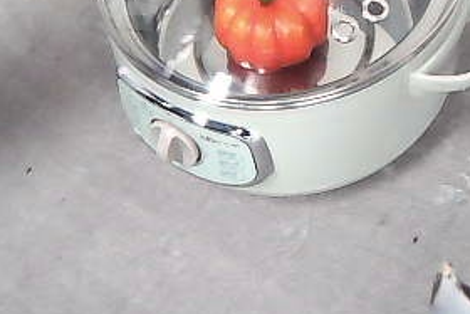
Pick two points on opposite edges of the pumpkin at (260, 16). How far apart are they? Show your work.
True size ~ 7.7 cm
Endpoints: (214, 16), (328, 16)
Size in pixels = 328 - 214 = 114 px
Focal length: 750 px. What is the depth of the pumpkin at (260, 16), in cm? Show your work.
Distance from the camera = focal length * true size / size in pixels = 750 * 7.7 / 114 = 50.7 cm
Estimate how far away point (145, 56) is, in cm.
47.9
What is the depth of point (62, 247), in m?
0.566
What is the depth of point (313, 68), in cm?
53.2
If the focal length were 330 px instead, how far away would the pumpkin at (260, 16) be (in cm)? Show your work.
Distance from the camera = focal length * true size / size in pixels = 330 * 7.7 / 114 = 22.3 cm
